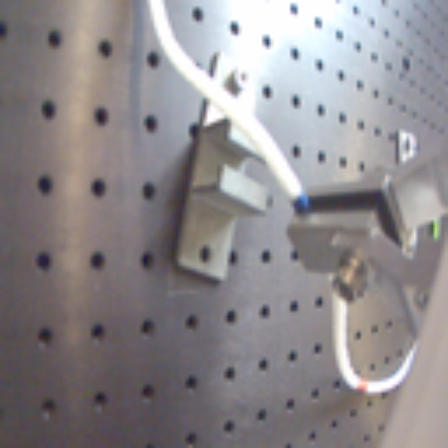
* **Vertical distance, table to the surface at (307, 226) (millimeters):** 74
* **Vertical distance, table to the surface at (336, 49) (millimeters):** 0
